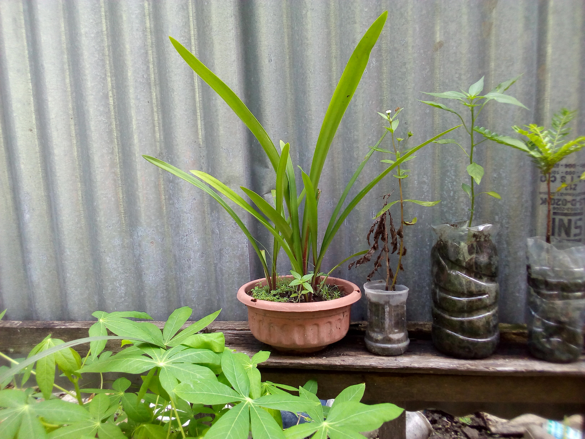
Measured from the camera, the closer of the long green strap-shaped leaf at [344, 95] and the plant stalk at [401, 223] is the long green strap-shaped leaf.
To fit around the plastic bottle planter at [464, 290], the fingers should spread 10.0 centimetres.
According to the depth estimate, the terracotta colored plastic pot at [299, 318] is 57.2 centimetres from the camera.
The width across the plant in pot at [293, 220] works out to 45.2 centimetres.
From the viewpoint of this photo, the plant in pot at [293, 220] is 61.1 centimetres away.
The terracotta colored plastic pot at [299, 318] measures 15.2 centimetres across.
